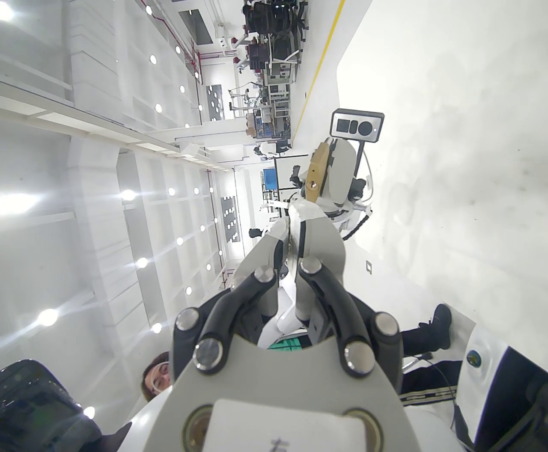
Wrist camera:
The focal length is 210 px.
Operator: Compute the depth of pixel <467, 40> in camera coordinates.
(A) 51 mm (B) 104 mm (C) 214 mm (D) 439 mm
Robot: C
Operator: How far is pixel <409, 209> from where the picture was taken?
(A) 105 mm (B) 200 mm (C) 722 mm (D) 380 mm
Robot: D
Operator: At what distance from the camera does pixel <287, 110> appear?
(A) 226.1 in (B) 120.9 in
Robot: A
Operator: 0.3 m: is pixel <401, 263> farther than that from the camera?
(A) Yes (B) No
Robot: A
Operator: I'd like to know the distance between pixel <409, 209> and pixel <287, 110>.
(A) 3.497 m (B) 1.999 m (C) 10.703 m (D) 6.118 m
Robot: D
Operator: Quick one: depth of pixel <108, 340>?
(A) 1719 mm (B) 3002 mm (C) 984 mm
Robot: B
